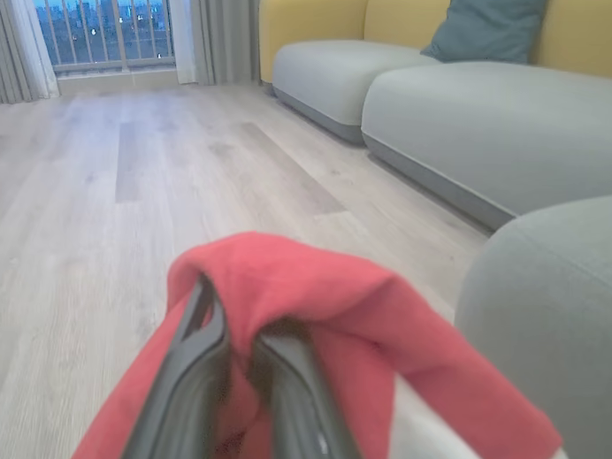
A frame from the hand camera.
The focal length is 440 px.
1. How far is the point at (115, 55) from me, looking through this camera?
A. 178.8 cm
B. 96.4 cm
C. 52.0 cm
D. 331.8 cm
D.
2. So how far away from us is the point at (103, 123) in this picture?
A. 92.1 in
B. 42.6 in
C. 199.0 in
A.
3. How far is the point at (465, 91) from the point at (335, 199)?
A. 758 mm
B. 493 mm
B.
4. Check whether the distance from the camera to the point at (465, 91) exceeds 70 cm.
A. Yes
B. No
A.
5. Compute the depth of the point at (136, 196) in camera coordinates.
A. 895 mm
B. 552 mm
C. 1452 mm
C.
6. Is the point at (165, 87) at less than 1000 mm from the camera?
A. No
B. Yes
A.
